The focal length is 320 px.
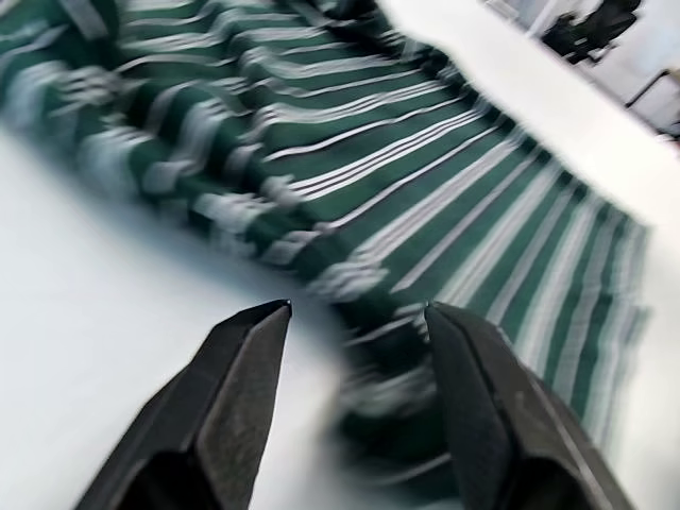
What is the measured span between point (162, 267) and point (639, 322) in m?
0.263

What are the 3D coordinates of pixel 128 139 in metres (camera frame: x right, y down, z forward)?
(-0.075, -0.047, 0.110)

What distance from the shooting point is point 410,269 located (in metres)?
0.154

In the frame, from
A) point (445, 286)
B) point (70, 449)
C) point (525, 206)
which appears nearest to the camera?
point (70, 449)

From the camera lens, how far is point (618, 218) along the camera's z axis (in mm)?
294

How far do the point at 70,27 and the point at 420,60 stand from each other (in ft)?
0.974

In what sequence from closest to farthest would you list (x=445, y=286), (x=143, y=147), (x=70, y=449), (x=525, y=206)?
(x=70, y=449) → (x=143, y=147) → (x=445, y=286) → (x=525, y=206)

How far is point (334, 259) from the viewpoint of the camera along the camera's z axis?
109 mm

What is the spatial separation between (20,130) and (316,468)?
6.20 inches

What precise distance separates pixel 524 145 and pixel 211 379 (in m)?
0.349

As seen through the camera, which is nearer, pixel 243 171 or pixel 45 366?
pixel 45 366

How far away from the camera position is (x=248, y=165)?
0.130 meters

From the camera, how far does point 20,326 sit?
0.300ft

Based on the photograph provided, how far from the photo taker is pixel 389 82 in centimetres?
28.1

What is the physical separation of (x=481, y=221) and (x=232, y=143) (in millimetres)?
152

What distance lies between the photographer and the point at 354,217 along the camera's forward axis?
0.157 m

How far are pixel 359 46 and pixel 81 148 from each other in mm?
282

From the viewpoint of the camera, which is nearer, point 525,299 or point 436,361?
point 436,361

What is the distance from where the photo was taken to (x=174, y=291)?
0.369ft

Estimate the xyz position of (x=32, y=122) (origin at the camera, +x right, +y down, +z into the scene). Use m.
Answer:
(-0.109, -0.054, 0.110)

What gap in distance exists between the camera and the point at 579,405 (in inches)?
5.78

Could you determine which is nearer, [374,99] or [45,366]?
[45,366]

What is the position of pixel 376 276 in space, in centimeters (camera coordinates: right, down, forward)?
(1.0, 0.0, 11.3)
